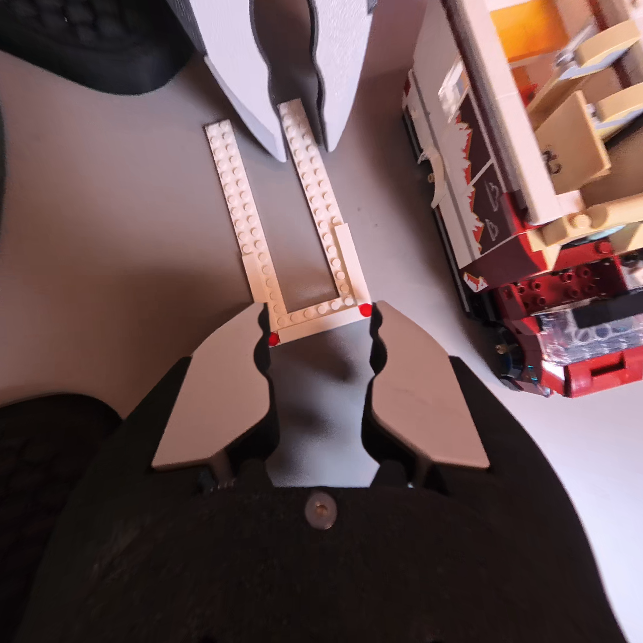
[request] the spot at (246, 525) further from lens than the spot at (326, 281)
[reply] nope
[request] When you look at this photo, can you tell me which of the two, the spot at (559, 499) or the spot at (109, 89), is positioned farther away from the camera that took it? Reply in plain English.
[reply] The spot at (109, 89) is the farther one.
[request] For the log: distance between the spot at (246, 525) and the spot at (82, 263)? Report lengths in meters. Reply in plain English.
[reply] Close to 0.195 m.
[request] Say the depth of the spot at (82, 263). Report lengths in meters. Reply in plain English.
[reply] That's 0.168 m.
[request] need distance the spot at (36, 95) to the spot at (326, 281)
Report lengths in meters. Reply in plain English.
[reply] I'd say 0.229 m.
